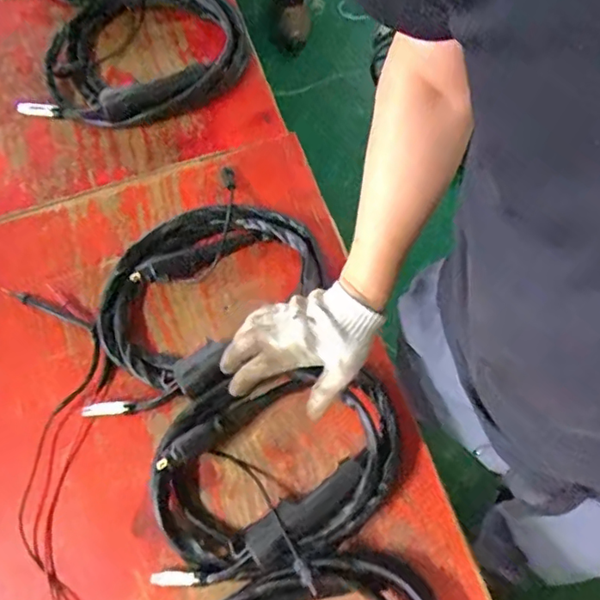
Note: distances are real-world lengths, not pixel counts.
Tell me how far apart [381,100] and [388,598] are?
52.2cm

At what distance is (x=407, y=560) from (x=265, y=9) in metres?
1.59

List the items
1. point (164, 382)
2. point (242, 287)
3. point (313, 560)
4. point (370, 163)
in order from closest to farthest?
point (370, 163), point (313, 560), point (164, 382), point (242, 287)

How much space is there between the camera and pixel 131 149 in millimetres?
852

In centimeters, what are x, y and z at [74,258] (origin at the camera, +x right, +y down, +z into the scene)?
(-30.3, -5.5, 76.7)

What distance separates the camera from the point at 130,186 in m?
0.82

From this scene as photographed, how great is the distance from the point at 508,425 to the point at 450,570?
0.830 feet

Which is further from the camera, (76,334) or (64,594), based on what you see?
(76,334)

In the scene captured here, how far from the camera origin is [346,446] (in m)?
0.68

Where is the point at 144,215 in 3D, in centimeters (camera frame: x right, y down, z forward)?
(-21.6, -11.7, 79.5)

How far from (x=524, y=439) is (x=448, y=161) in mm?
264

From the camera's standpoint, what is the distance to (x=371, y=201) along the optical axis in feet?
1.87

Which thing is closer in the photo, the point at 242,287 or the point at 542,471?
the point at 542,471

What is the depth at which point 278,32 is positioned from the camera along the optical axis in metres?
1.75

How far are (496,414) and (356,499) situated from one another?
220mm

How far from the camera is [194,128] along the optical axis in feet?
2.80

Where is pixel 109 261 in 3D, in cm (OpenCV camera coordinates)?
(-26.1, -5.2, 78.2)

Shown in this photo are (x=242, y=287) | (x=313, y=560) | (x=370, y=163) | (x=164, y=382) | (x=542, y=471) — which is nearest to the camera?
(x=542, y=471)

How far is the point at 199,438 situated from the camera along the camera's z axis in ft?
2.15

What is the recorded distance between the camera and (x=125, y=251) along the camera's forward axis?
78.3 cm

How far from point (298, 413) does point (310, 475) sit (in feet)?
0.26

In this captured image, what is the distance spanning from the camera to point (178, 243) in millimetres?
770

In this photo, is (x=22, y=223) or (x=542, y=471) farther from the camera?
(x=22, y=223)
